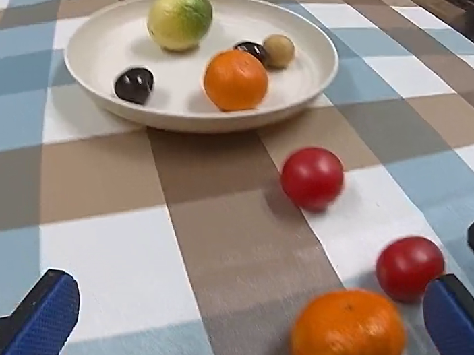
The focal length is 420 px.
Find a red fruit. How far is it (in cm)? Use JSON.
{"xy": [313, 174], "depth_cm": 19.7}
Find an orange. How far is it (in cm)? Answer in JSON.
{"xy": [346, 338], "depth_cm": 12.5}
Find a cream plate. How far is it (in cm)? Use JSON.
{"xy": [114, 40], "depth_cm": 31.7}
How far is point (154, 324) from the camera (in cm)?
15.6
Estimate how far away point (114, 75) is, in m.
0.29
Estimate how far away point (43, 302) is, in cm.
8.7
